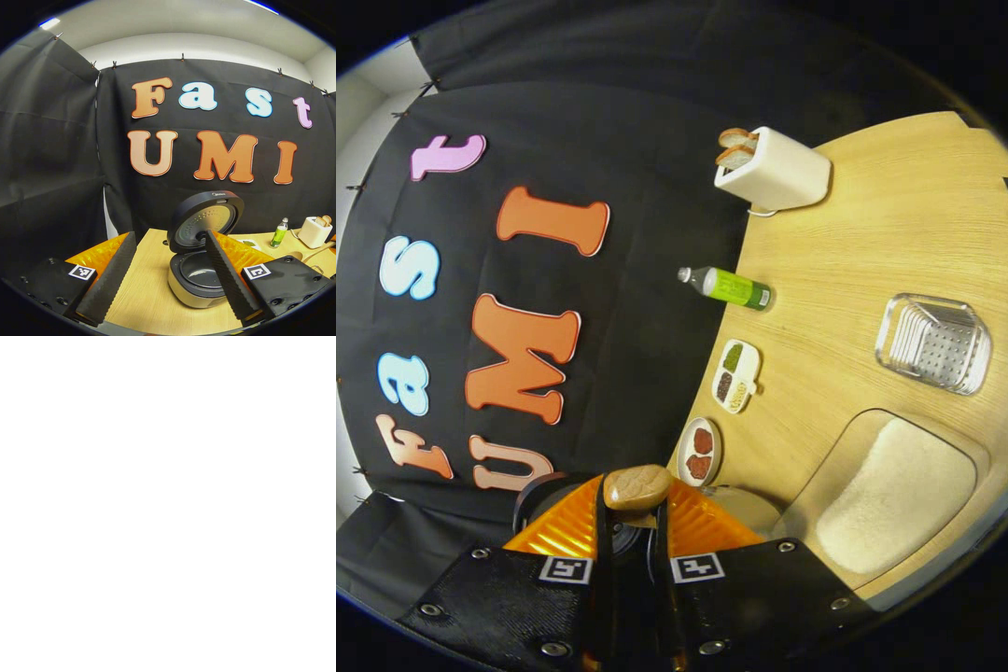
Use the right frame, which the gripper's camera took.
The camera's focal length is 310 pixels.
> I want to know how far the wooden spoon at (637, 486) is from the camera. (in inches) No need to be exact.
About 4 inches.
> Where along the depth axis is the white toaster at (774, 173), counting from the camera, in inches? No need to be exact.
Close to 16 inches.
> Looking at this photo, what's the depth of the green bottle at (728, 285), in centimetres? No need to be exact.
Looks like 56 centimetres.
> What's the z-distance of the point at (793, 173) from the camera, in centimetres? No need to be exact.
About 41 centimetres from the camera.
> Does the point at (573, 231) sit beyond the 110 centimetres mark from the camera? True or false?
false
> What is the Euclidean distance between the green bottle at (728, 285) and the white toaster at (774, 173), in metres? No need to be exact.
Roughly 0.26 metres.
